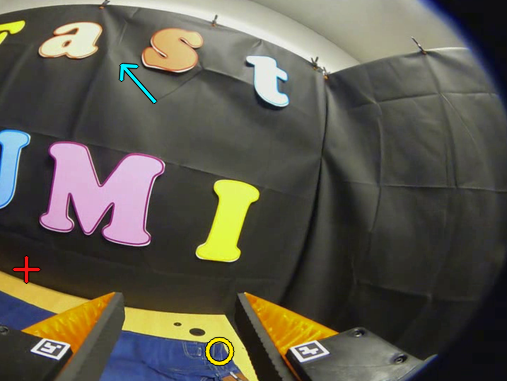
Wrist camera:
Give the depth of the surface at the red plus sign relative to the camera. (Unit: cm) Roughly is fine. 43
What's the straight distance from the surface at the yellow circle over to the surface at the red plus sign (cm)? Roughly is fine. 72
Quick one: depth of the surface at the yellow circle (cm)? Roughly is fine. 50
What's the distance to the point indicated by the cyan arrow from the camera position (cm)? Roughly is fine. 59
